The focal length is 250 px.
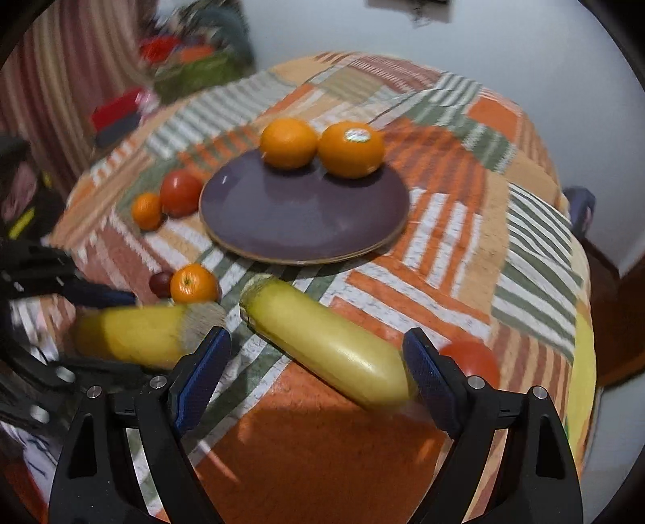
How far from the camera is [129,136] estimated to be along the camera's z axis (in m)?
0.299

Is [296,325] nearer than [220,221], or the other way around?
[296,325]

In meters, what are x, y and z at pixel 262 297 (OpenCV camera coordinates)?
(-0.029, 0.016, 0.135)

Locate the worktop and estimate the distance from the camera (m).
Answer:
(323, 464), 0.101 m

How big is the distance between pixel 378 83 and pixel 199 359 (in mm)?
541

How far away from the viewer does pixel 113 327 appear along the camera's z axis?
0.335 feet

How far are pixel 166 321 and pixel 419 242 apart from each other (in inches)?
7.27

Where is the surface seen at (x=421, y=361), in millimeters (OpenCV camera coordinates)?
(43, 38, 89)

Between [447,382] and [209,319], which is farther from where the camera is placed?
[209,319]

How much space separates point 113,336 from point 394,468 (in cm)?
17.1

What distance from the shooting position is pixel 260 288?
0.455 feet

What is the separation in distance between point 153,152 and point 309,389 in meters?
0.396

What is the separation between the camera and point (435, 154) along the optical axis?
27.7cm

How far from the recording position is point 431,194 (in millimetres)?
221

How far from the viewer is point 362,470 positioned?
0.100 m

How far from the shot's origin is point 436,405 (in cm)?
7.0

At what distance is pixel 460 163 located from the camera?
263 mm

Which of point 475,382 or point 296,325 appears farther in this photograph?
point 296,325
